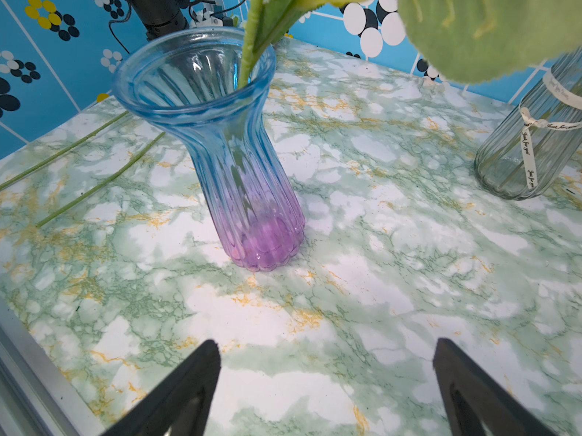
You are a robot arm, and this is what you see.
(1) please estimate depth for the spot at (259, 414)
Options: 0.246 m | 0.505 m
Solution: 0.246 m
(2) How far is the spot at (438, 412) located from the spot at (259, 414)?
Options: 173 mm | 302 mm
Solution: 173 mm
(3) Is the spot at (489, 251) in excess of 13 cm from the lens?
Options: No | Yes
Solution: Yes
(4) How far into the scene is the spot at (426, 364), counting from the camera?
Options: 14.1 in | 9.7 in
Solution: 9.7 in
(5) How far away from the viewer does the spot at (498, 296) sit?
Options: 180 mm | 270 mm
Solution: 270 mm
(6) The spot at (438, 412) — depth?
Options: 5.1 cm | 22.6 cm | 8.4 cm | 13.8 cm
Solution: 22.6 cm
